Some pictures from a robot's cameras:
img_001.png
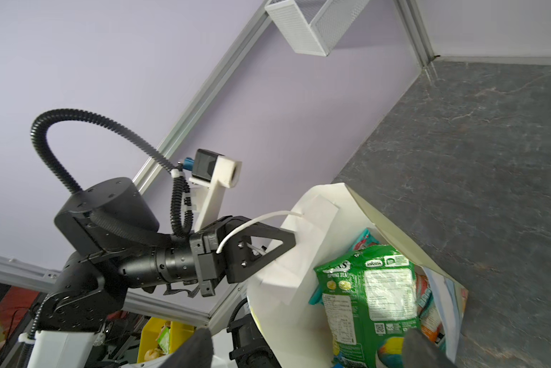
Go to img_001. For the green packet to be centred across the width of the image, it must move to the left.
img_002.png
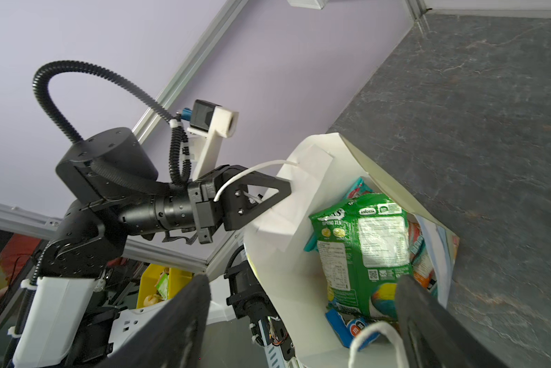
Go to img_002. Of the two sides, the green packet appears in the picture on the right.
